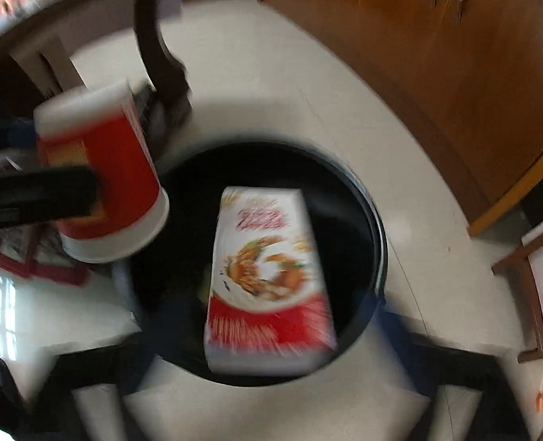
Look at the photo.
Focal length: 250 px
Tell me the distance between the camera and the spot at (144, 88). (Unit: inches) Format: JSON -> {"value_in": 20.6}
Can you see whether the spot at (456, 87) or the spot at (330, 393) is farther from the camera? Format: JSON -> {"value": "spot at (456, 87)"}
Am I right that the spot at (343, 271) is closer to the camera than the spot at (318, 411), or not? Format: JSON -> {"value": true}
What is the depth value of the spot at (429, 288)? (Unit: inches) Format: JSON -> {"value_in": 16.3}
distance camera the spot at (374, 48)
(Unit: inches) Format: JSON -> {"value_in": 24.8}
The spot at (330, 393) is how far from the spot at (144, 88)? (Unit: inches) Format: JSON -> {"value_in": 31.6}
